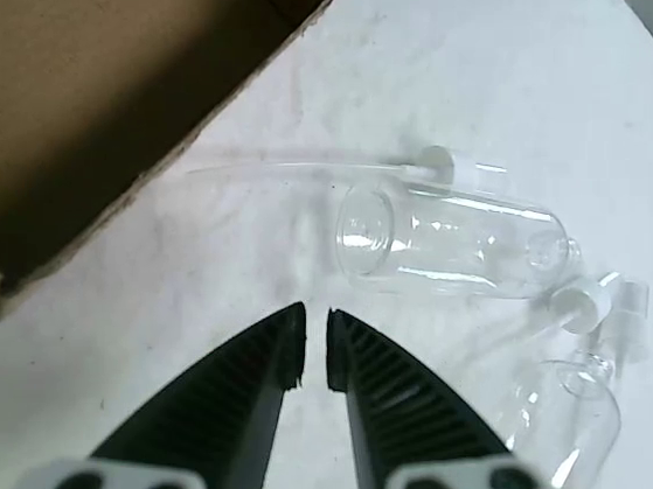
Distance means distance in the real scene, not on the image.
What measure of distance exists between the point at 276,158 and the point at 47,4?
0.084 metres

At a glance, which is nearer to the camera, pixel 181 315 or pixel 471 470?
pixel 471 470

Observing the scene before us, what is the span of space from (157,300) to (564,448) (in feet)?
0.640

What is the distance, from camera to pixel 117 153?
0.525 feet

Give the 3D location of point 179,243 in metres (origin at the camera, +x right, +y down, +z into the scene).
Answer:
(-0.047, 0.000, 0.168)

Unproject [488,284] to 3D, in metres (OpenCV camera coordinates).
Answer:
(0.074, 0.018, 0.239)

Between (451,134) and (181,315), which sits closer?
(181,315)

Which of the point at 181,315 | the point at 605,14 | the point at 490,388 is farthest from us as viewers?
the point at 605,14

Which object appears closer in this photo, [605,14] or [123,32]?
[123,32]

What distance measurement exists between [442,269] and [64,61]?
6.21 inches

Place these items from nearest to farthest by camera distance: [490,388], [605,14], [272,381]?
1. [272,381]
2. [490,388]
3. [605,14]

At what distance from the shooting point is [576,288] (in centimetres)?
24.8

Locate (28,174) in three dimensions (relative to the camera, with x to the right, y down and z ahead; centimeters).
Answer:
(-8.2, -1.9, 14.6)

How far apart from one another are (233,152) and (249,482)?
0.120 m

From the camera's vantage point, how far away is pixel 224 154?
18.3cm

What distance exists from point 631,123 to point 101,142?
1.097ft

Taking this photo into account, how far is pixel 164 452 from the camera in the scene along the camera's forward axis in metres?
0.085

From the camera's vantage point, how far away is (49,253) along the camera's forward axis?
0.478ft

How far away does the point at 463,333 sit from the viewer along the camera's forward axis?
0.737ft

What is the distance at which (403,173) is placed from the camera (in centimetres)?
22.3

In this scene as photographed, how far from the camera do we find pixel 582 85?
12.77 inches

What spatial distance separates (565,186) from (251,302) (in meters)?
0.202

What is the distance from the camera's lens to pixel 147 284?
16.0 centimetres
